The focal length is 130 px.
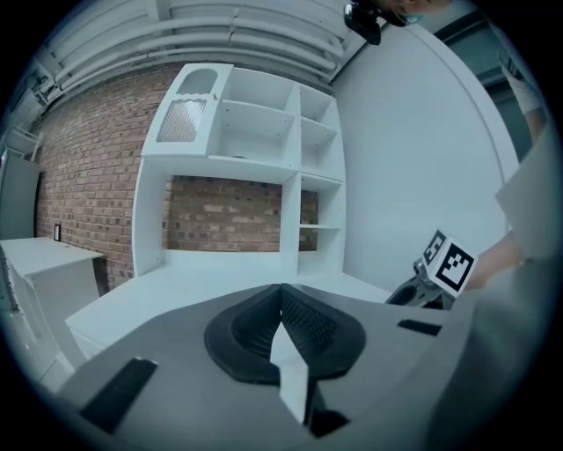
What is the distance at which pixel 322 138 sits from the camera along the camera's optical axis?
77.6 cm

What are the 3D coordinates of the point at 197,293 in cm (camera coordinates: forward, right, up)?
(37.7, -28.3, -24.4)

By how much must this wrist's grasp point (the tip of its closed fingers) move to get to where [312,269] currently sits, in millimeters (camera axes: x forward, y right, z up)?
(610, 176, -219)

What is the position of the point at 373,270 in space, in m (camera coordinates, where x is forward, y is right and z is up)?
(0.824, 0.681, -0.357)

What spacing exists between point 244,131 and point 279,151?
10.29 inches

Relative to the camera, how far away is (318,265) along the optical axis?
804 millimetres

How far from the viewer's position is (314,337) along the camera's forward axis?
6.6 centimetres

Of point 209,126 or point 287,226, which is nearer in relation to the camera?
point 209,126

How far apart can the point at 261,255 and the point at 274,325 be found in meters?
0.694

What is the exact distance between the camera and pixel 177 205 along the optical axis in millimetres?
689

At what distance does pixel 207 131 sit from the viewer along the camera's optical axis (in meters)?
0.451

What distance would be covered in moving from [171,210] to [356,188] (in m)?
1.352

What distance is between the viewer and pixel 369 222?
2.929 feet

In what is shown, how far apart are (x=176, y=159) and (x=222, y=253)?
52.5 cm

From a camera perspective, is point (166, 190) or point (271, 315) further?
point (166, 190)

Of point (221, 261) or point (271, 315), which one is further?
point (221, 261)

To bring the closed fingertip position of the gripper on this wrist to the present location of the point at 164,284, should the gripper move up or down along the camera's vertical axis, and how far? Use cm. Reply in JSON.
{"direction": "down", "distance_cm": 18.5}

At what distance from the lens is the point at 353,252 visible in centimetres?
101.3

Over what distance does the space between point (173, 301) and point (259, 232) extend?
23.76 inches

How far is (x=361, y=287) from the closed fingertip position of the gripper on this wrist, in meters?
0.558

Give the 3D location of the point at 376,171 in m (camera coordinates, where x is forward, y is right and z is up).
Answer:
(0.824, 0.709, 0.378)

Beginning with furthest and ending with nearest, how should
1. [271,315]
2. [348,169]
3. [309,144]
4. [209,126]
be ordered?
[348,169] → [309,144] → [209,126] → [271,315]

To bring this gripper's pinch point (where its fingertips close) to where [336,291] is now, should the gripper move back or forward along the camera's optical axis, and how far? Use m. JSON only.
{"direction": "forward", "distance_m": 0.353}

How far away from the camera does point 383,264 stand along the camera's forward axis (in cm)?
75.7

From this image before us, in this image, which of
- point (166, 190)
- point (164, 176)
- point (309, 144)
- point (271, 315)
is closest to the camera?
point (271, 315)

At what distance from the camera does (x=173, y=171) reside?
0.573 metres

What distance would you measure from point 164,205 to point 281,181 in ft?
2.421
